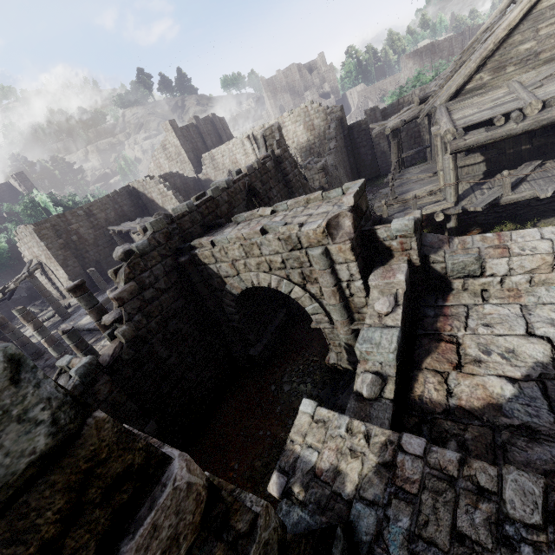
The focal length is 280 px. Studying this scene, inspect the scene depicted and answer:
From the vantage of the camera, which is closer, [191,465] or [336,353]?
[191,465]

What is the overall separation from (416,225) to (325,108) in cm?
2540

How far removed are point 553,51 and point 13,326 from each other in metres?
26.7

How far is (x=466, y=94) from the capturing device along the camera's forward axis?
35.4 feet

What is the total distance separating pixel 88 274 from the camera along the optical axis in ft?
80.6

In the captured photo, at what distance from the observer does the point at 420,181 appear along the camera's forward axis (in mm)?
13992

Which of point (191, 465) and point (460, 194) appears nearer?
point (191, 465)

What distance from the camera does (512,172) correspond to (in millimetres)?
10852

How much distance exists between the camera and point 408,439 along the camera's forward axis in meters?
3.29

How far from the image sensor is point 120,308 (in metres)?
7.46

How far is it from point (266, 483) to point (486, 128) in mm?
12572

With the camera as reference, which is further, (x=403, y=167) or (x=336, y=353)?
(x=403, y=167)

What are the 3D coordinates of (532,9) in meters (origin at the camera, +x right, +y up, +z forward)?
(8.27, 8.72, 9.02)

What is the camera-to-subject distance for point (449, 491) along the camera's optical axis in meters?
2.78

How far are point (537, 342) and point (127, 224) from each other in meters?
27.6

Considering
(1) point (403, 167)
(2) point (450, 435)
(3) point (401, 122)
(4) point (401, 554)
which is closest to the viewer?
(4) point (401, 554)

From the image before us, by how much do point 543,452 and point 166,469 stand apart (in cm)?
481

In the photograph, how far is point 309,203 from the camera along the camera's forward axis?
25.8 feet

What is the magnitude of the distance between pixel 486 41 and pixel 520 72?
1.97m

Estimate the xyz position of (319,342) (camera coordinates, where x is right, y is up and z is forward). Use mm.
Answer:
(1513, -2324, 9984)

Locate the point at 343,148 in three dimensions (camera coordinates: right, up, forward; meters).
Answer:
(6.38, 12.38, 26.67)

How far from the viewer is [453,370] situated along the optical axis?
5.04 meters

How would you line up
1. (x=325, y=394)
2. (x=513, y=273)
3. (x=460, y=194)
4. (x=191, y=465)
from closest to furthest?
(x=191, y=465) < (x=513, y=273) < (x=325, y=394) < (x=460, y=194)
